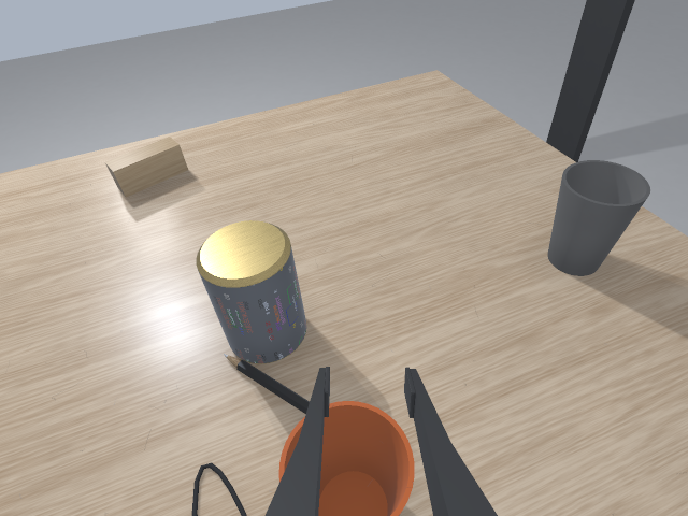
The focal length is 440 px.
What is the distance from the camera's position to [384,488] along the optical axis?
1.014 ft

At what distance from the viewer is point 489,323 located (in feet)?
1.356

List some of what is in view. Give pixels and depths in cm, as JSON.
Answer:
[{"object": "block", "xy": [147, 166], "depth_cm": 59.4}, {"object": "cup", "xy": [360, 461], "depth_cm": 31.3}, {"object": "pencil", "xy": [270, 384], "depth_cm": 37.1}, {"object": "can", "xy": [254, 289], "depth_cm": 32.6}]

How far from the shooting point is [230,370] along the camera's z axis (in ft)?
1.294

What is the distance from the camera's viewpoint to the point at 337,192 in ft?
1.883

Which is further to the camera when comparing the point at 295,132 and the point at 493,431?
the point at 295,132

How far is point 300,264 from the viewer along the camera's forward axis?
1.587ft

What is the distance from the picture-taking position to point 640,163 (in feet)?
7.008

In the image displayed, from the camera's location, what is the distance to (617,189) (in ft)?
1.387

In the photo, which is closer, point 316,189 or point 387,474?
point 387,474

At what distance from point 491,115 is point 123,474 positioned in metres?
0.660

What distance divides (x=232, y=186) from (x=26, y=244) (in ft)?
0.838

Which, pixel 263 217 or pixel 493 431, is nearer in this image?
pixel 493 431

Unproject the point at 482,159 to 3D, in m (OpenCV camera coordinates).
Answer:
(0.189, -0.135, 0.608)

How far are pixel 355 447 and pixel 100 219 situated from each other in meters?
0.447

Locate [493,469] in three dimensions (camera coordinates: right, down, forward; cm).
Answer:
(10.8, 15.3, 32.1)

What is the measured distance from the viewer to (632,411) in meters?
0.345

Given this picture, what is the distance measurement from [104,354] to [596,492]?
418 millimetres
